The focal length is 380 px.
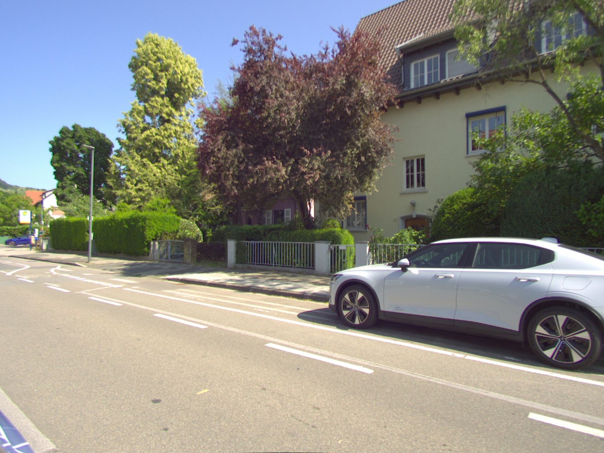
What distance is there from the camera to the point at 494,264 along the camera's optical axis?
193 inches

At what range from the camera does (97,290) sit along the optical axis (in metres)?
10.3

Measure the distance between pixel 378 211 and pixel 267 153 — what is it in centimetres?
679

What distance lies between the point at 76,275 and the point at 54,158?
3195 centimetres

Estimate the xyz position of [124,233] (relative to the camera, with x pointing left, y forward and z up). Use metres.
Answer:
(9.94, 20.72, -0.37)

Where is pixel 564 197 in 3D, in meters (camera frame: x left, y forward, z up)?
(-5.86, 8.65, 0.63)

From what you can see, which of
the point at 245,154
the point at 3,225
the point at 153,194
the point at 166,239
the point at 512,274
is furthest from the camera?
the point at 3,225

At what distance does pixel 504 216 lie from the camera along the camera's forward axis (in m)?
9.90

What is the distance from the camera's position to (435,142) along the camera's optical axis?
16.2 metres

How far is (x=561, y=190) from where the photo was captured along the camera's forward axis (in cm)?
871

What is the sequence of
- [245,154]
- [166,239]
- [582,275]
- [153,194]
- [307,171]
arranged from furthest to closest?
[153,194], [166,239], [245,154], [307,171], [582,275]

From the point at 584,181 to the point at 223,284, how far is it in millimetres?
9510

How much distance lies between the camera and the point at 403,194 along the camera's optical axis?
17.1 meters

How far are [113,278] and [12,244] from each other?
1781 inches

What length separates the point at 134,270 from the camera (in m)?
16.3

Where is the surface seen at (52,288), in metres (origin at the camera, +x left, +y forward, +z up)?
(7.13, 10.50, -1.73)

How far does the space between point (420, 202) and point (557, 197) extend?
25.9ft

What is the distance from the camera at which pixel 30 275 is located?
47.2 feet

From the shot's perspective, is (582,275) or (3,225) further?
(3,225)

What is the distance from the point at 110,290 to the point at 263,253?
6.29 metres

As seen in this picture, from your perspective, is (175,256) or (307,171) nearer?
(307,171)

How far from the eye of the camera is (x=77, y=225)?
985 inches
